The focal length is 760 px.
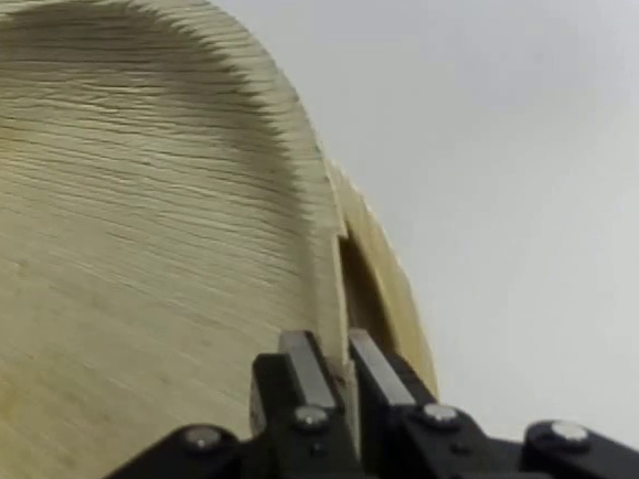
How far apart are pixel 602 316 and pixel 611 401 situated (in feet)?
0.07

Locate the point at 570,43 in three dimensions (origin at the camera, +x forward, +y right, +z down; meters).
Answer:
(0.232, 0.068, -0.054)

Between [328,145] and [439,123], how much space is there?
0.03 meters

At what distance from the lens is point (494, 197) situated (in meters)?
0.23

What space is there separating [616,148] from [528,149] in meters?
0.02

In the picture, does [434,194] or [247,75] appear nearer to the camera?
[247,75]

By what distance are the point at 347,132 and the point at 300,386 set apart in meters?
0.12

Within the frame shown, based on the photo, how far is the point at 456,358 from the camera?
0.739 ft

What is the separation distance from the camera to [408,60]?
0.24 metres

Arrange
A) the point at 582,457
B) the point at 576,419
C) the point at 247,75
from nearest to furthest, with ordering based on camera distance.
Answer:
the point at 582,457, the point at 247,75, the point at 576,419

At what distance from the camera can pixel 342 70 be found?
251mm

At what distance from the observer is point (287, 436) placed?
0.389ft

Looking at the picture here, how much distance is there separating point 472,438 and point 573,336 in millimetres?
103

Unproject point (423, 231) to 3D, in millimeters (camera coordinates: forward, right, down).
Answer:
(235, 30, -2)

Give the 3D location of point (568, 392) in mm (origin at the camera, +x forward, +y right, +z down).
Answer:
(216, 65, 41)

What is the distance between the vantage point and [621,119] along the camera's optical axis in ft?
0.74

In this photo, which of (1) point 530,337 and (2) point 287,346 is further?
(1) point 530,337

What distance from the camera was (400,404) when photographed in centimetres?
13.6

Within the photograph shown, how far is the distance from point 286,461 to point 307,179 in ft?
0.27

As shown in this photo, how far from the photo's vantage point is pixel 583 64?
9.06 inches

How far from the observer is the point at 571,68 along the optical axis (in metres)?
0.23

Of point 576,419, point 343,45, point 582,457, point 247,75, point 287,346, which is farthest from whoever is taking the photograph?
point 343,45

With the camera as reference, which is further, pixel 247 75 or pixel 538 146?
pixel 538 146
